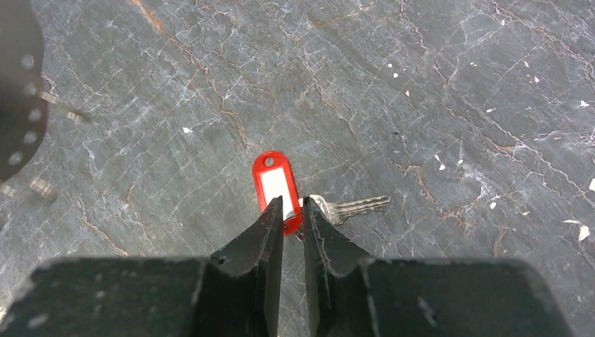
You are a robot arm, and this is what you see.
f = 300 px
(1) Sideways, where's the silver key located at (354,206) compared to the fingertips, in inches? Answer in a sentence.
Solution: Relative to the jaws, the side-to-side position of the silver key located at (354,206) is 1.3 in right.
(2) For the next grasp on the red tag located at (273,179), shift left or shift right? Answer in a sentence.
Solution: Horizontally, the red tag located at (273,179) is offset from the gripper to the left.
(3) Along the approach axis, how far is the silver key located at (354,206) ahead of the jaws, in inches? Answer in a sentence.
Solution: Counting only the direction the gripper points, the silver key located at (354,206) is ahead of the jaw tips by 0.3 in.
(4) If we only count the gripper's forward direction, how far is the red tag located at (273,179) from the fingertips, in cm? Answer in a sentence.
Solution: Looking down the gripper's axis, the fingertips are behind the red tag located at (273,179) by 2.0 cm.
